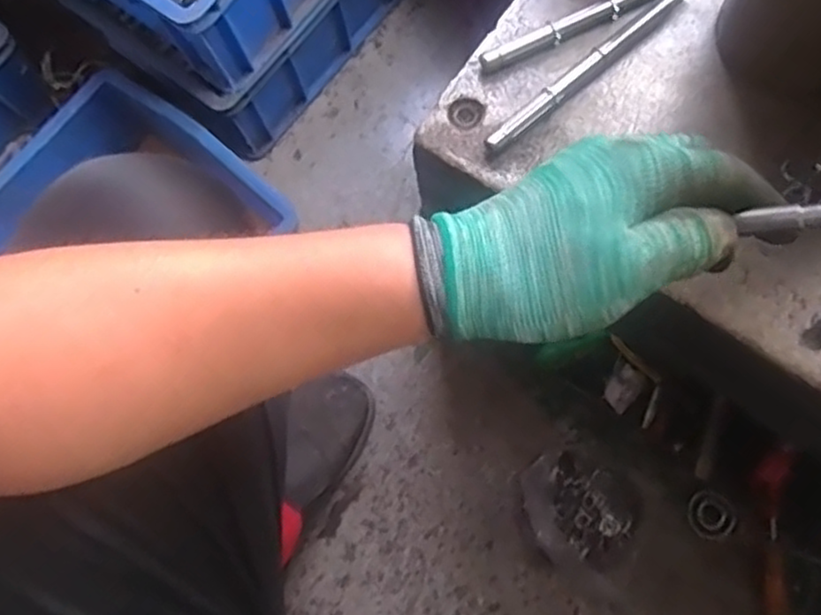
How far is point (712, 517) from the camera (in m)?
0.731
